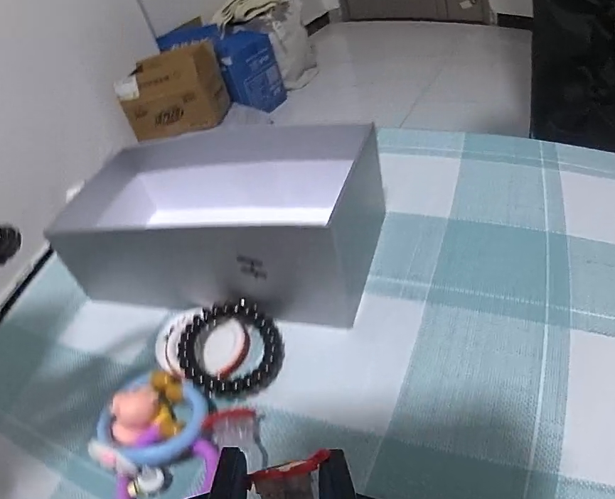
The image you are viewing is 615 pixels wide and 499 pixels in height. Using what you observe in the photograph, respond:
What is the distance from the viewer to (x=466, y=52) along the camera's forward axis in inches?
67.20

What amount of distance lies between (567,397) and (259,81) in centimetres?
139.4

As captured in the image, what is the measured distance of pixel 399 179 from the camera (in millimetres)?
299

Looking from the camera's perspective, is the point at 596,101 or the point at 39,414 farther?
the point at 596,101

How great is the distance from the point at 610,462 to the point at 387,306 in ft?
0.424

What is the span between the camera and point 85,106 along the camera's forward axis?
43.31 inches

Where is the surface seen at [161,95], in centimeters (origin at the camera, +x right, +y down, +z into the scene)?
(-38.5, -44.1, 111.4)

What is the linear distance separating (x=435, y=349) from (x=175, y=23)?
1542mm

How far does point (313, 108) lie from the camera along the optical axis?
144.4cm

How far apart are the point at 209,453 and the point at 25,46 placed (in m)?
1.189

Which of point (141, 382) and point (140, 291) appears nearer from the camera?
point (141, 382)

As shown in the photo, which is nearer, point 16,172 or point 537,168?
point 537,168

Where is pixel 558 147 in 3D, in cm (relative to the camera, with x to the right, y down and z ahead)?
(19.5, -9.0, 30.0)

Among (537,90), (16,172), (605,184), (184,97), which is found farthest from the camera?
(184,97)

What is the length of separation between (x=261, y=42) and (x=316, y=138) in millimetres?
1277

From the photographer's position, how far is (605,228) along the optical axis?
225mm

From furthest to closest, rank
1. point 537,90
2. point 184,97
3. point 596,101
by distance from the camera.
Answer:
point 184,97, point 537,90, point 596,101

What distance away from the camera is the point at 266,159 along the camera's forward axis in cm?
27.3

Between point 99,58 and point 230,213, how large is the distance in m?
1.120

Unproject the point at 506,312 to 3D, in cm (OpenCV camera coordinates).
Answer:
(9.7, 2.7, 19.7)

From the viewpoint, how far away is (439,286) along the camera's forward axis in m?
0.219

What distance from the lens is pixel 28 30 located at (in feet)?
2.897

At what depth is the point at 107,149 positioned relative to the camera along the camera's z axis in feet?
3.920
